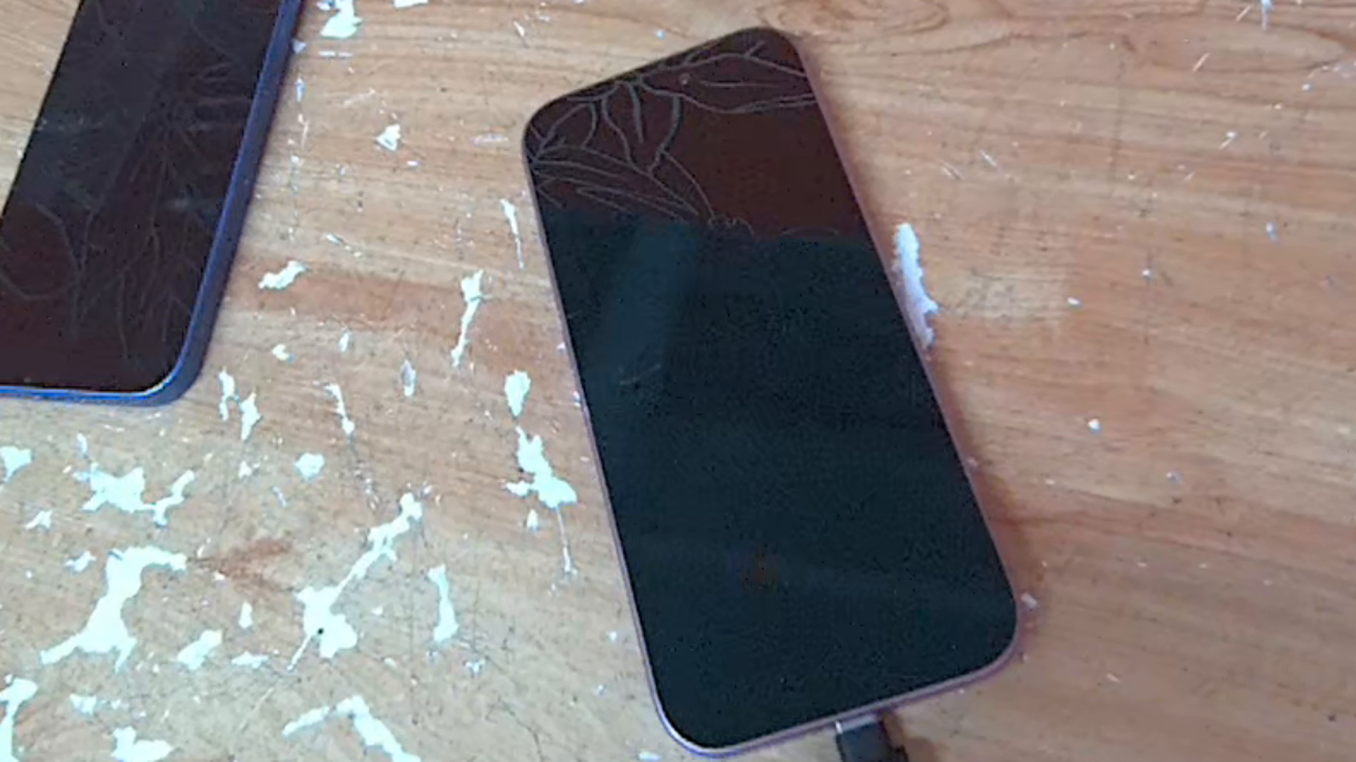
Q: Find the depth of the phone at (814,568). [cm]
A: 22.6
Q: How wide does the phone at (814,568) measure, in cm?
A: 7.0
